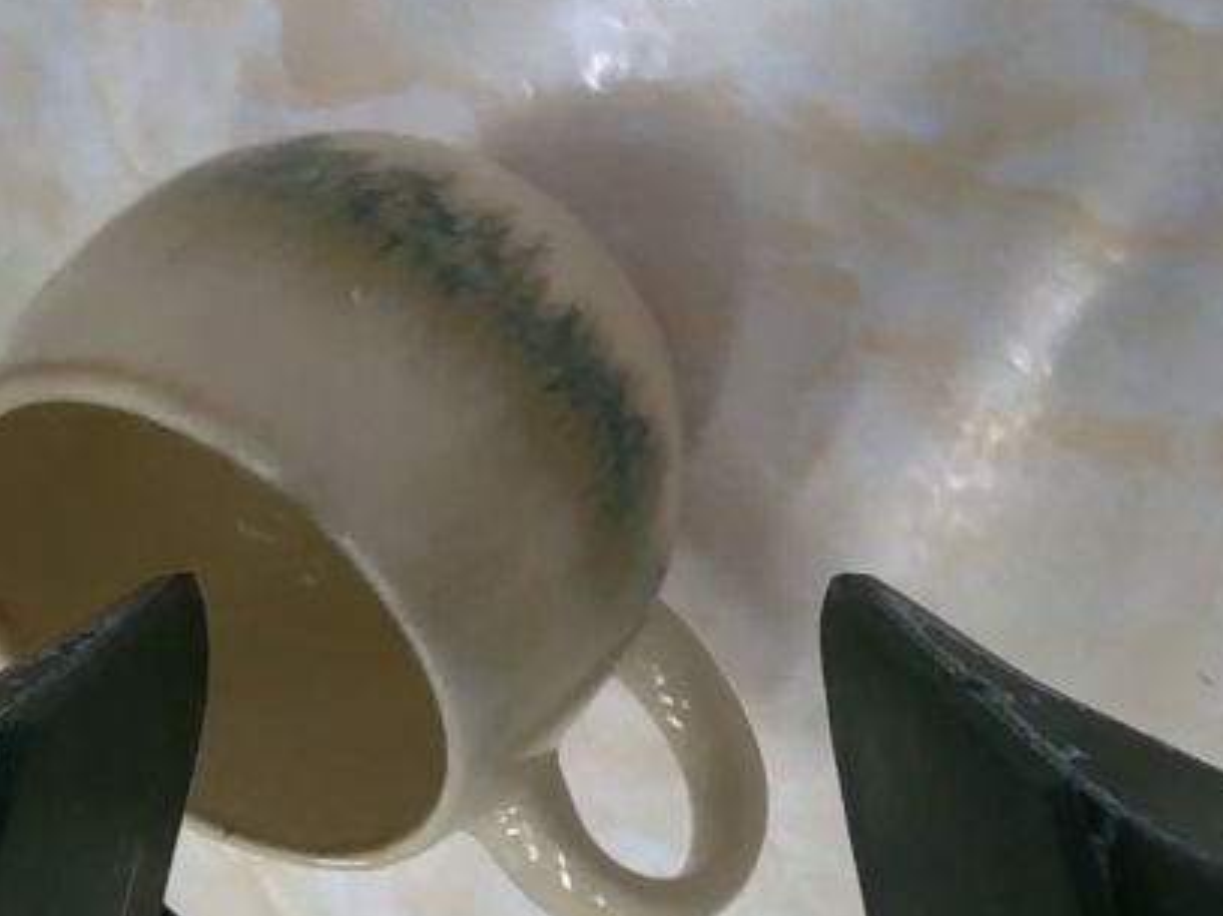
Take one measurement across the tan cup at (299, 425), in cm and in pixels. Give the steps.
Actual size ≈ 9.6 cm
Opposite edges: (236, 151), (399, 856)
Size in the image = √((399 - 236)² + (856 - 151)²) = 724 px
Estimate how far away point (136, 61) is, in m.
0.27
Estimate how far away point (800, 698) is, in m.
0.23
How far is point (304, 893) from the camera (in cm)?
32.4
